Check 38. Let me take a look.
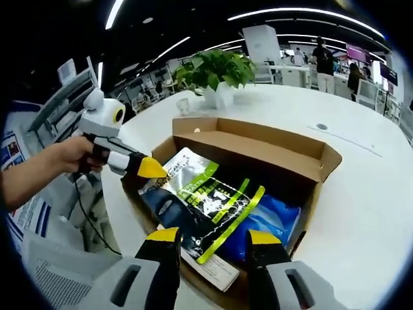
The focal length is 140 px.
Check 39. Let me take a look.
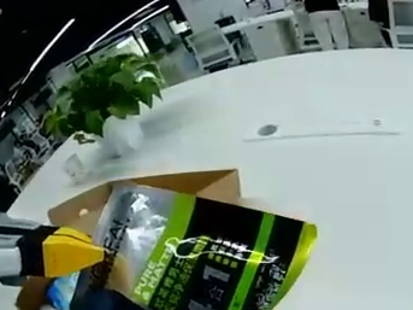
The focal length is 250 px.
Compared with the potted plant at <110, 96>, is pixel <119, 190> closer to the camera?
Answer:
Yep.
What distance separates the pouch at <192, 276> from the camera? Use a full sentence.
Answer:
In camera coordinates, the pouch at <192, 276> has a depth of 12.8 centimeters.
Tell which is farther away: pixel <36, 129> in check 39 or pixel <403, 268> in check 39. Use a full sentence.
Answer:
In terms of distance to the camera, between pixel <36, 129> in check 39 and pixel <403, 268> in check 39 the larger belongs to pixel <36, 129> in check 39.
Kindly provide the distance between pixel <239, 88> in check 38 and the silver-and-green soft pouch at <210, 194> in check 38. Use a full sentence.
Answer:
The distance separating pixel <239, 88> in check 38 and the silver-and-green soft pouch at <210, 194> in check 38 is roughly 95.6 centimeters.
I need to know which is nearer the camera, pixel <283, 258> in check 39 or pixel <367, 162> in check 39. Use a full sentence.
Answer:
Comparing pixel <283, 258> in check 39 with pixel <367, 162> in check 39, the nearer to the camera is pixel <283, 258> in check 39.
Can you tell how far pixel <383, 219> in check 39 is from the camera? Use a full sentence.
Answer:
The photo places pixel <383, 219> in check 39 at a depth of 23.7 centimeters.
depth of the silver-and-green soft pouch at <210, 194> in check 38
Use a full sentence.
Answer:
The silver-and-green soft pouch at <210, 194> in check 38 has a depth from the camera of 17.1 centimeters.
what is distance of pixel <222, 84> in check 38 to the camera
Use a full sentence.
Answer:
The estimated depth of pixel <222, 84> in check 38 from the camera is 52.2 centimeters.
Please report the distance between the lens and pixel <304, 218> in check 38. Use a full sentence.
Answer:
The camera sees pixel <304, 218> in check 38 at a depth of 10.7 centimeters.
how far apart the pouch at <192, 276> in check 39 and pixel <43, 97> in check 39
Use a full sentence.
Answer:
The actual distance between the pouch at <192, 276> in check 39 and pixel <43, 97> in check 39 is close to 686.1 centimeters.
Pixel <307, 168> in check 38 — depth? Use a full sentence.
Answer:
The distance from the camera to pixel <307, 168> in check 38 is 15.2 centimeters.
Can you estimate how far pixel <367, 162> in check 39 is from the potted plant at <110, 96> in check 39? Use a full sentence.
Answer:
The estimated distance from pixel <367, 162> in check 39 to the potted plant at <110, 96> in check 39 is 60.8 centimeters.
